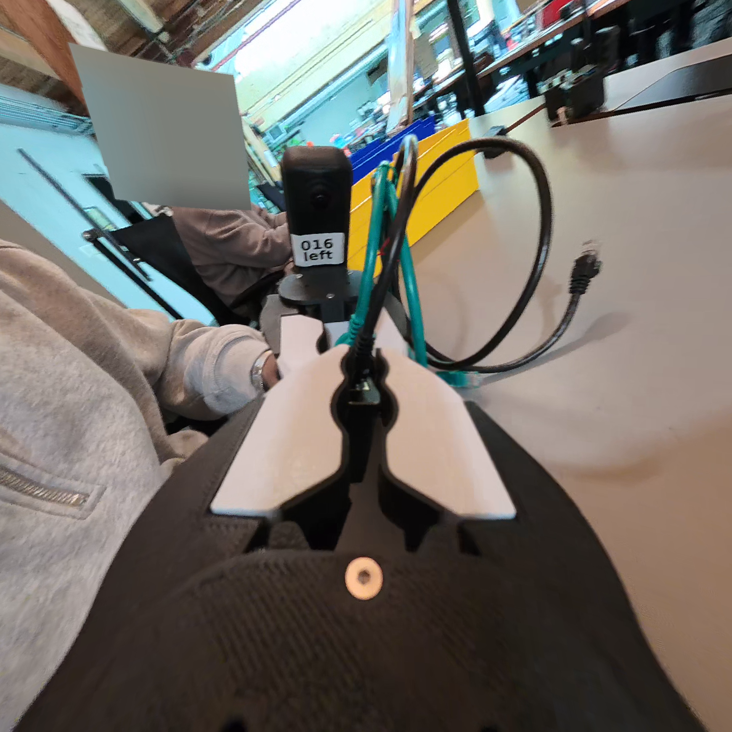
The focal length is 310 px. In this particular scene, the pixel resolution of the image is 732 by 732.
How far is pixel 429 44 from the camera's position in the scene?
2.95 metres

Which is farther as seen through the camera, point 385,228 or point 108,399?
point 108,399

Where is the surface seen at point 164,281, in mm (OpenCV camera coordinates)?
(-2467, -1031, 3767)

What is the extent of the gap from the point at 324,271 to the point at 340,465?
0.20 metres

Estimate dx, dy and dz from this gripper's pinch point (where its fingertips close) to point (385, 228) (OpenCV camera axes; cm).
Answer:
(1.0, -6.0, 0.3)

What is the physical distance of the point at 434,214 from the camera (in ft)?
1.67

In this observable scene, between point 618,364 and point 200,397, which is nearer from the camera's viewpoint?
point 618,364

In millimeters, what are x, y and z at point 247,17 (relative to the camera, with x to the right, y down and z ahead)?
(-1726, -5083, 4477)

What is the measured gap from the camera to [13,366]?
217mm

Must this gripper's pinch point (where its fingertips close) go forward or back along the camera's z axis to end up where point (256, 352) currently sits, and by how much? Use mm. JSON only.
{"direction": "forward", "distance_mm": 194}

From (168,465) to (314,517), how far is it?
0.953 ft

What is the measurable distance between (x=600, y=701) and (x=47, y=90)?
21.583 ft

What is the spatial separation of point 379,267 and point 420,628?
18.71 inches

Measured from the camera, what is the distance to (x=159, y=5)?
4.11m

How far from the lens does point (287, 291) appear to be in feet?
0.73

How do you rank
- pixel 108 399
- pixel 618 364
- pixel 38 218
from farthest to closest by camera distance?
pixel 38 218, pixel 108 399, pixel 618 364

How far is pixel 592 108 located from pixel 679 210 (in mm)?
414

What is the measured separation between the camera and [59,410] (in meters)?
0.23

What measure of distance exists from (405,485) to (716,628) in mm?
129

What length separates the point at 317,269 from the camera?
250 millimetres

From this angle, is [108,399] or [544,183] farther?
[108,399]

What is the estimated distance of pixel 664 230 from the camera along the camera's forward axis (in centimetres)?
24.4

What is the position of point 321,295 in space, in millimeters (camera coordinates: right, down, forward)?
(-32, -51, 220)

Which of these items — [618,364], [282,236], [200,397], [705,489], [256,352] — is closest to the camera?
[705,489]

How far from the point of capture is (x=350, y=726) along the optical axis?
0.122 ft

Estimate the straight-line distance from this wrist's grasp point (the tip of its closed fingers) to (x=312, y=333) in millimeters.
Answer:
58

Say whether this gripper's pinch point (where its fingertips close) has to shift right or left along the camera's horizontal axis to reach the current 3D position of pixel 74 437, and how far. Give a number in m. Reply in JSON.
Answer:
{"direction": "left", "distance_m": 0.216}
